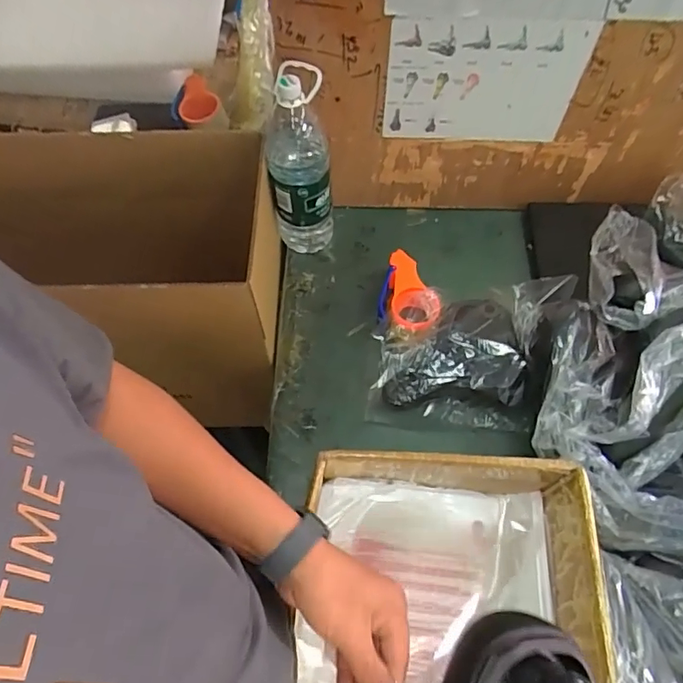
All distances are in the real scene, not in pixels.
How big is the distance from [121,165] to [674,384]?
892mm

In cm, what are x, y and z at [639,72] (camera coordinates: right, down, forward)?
(41.0, -37.0, 71.7)

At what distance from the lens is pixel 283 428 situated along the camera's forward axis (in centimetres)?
81.6

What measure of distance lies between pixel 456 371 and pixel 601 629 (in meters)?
0.354

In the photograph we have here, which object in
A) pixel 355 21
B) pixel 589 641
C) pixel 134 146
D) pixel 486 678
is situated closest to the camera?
pixel 486 678

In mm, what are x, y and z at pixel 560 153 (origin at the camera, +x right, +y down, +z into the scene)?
(353, -303, 840)

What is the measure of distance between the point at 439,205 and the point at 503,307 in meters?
0.267

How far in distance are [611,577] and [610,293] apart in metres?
0.344

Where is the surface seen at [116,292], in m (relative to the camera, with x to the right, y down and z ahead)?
(-0.294, -0.064, 0.681)

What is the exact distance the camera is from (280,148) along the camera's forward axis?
2.621ft

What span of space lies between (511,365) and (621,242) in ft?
0.880

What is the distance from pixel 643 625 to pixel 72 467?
569 millimetres

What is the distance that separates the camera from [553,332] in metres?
0.709

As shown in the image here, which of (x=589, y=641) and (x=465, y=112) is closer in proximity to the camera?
(x=589, y=641)

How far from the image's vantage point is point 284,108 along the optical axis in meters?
0.743

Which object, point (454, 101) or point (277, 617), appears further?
point (454, 101)

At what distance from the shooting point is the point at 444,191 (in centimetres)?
93.9

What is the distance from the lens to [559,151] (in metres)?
0.837

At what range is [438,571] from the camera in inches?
26.39

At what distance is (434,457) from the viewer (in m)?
0.580

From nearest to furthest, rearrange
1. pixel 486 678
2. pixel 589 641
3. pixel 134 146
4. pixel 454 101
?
1. pixel 486 678
2. pixel 589 641
3. pixel 454 101
4. pixel 134 146

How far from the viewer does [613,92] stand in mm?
743

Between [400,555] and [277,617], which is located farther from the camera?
[400,555]
